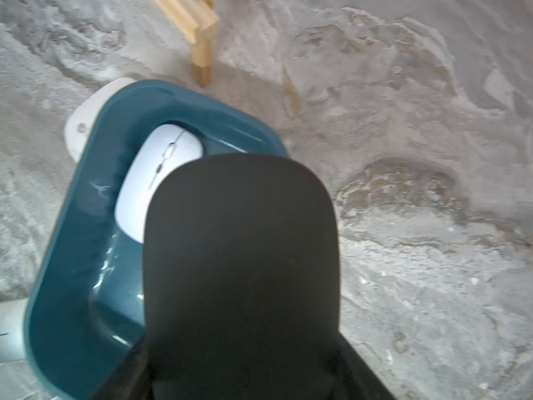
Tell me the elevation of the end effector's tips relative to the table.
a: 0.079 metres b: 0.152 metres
b
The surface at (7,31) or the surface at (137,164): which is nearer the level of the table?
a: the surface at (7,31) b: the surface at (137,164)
a
